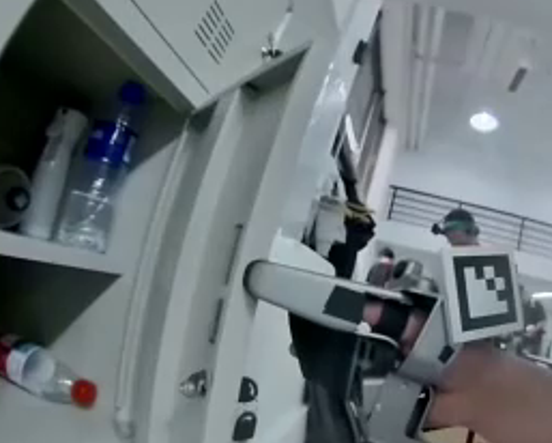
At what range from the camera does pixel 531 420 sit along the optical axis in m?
0.164

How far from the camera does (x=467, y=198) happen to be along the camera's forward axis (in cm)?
580.4

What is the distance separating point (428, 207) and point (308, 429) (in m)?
5.920

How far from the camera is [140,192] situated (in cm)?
47.4

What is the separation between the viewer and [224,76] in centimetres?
48.6

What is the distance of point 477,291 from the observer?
181mm

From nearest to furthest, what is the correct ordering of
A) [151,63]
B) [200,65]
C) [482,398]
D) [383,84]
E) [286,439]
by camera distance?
[482,398] < [151,63] < [200,65] < [286,439] < [383,84]

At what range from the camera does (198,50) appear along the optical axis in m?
0.427

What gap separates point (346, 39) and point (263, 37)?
204.1cm

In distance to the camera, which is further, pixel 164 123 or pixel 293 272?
pixel 164 123

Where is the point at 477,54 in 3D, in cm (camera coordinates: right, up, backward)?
(276.8, 265.8, -410.5)

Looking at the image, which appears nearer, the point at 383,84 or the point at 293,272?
the point at 293,272

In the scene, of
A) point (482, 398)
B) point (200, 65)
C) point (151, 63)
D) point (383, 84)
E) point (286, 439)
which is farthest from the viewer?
point (383, 84)

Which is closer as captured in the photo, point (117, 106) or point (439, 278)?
point (439, 278)

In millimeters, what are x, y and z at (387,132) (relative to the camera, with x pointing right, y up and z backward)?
(2107, 1837, -6230)

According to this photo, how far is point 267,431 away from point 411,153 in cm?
661.6

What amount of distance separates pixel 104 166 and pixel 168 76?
0.148 metres

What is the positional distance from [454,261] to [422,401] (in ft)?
0.346

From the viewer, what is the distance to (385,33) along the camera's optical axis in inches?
169.04

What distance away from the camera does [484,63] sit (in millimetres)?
4170

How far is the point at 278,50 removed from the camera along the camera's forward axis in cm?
54.9

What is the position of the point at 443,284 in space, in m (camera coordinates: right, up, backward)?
(0.104, -0.038, -0.183)

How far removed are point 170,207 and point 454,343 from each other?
0.367 metres
